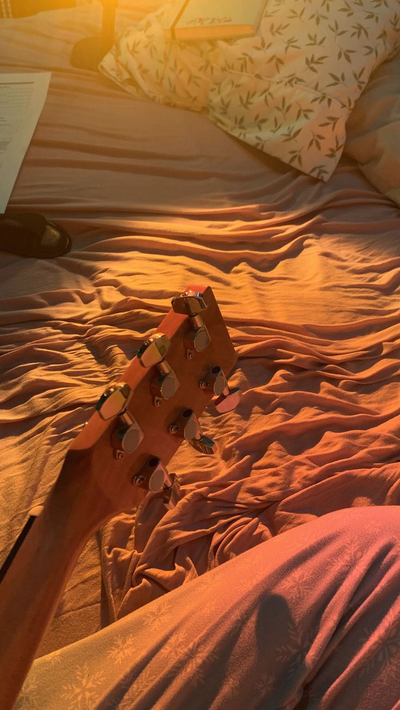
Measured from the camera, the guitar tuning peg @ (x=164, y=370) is 63.7 cm away.
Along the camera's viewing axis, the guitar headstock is 64.8 cm out.
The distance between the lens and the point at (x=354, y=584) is 66.7 cm.
